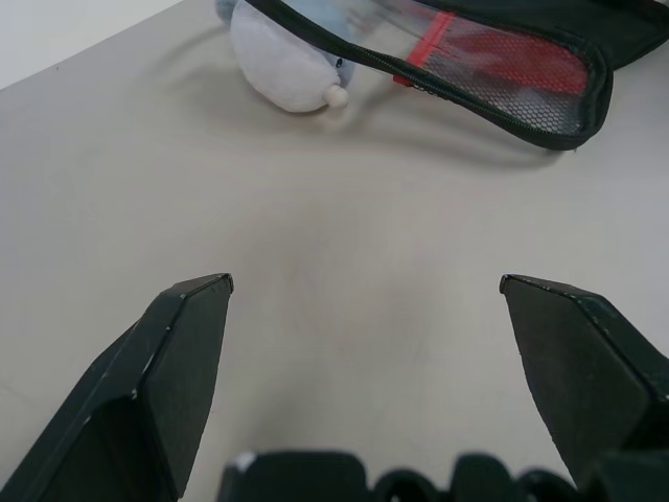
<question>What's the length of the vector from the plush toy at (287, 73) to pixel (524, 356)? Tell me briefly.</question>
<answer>About 195 mm apart.</answer>
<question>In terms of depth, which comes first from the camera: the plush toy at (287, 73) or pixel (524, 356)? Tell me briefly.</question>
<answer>Should be pixel (524, 356).</answer>
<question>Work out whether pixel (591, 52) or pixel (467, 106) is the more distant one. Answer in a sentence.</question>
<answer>Pixel (591, 52) sits farther back.</answer>
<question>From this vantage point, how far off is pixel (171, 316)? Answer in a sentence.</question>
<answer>Its depth is about 71 mm.</answer>
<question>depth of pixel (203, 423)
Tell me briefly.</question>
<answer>80 mm.</answer>
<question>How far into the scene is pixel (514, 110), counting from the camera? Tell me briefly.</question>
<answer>Depth: 225 mm.</answer>
